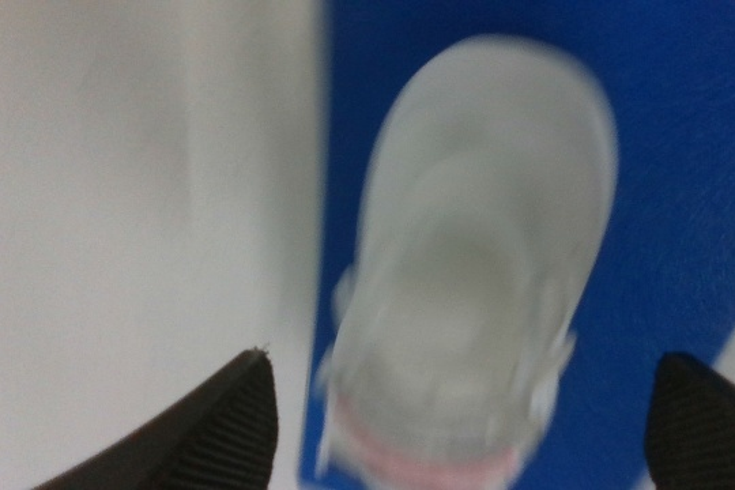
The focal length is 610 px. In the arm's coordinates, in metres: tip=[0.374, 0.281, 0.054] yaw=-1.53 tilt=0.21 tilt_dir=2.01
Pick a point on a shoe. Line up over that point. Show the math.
Shoe: at (464, 259)
Where the gripper would land: (479, 304)
Error right in the picture ≈ -0.003 m
Error up in the picture ≈ 0.013 m
Picture right, in the arm's axes = (cos(yaw), sin(yaw)) = (cos(-1.53), sin(-1.53)) = (0.041, -0.999)
Picture up, in the arm's axes = (-sin(yaw), cos(yaw)) = (0.999, 0.041)
Move = error right × picture right + error up × picture up = -0.003 × (0.041, -0.999) + 0.013 × (0.999, 0.041) = (0.013, 0.004) m
New position = tip + move = (0.374, 0.281) + (0.013, 0.004) = (0.387, 0.285) m
Distance to move = √(0.013² + 0.004²) = 0.014 m
Lined up before the move (within 0.02 m)? 0.014 < 0.02, so yes
